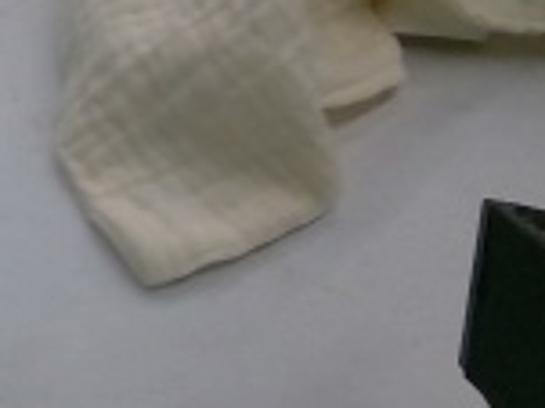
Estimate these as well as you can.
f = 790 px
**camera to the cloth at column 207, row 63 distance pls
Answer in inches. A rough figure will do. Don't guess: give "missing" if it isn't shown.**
The z-distance from the camera to the cloth at column 207, row 63 is 8 inches.

